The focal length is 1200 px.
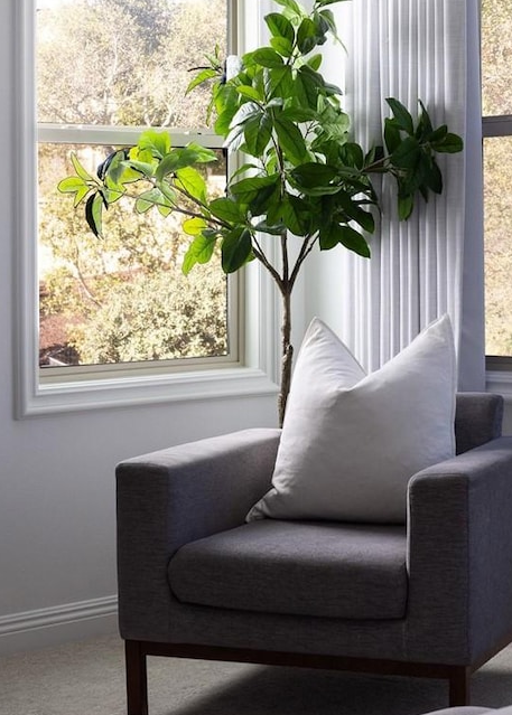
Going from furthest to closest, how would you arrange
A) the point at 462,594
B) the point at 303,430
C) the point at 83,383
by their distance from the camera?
the point at 83,383, the point at 303,430, the point at 462,594

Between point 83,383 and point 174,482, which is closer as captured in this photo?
point 174,482

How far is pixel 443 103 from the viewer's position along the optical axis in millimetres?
3588

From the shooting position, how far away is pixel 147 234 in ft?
12.8

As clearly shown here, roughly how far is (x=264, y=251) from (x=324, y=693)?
1.57 metres

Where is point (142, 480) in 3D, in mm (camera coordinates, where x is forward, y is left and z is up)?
(2810, 262, -286)

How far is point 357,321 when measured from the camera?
3.87 m

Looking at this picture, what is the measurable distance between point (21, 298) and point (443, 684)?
1.58 metres

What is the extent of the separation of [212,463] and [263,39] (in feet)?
5.60

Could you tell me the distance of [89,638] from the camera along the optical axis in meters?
3.65

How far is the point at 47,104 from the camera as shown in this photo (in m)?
3.67

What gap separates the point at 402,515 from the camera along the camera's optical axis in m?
2.92

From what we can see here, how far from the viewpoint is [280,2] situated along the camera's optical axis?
11.5ft

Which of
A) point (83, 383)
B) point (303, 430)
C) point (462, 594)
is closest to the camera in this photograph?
point (462, 594)

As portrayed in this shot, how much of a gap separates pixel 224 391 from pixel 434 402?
1.11 m

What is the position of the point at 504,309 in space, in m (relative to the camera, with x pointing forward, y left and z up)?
(3.69, -0.77, 0.15)

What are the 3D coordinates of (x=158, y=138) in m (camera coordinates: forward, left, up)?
(3.54, 0.29, 0.65)

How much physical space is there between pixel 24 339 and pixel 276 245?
1015 millimetres

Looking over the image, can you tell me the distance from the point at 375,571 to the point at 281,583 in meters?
0.22

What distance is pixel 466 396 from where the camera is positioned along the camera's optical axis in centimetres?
324

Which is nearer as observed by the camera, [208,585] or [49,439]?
[208,585]

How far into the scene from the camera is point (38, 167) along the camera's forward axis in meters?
3.63
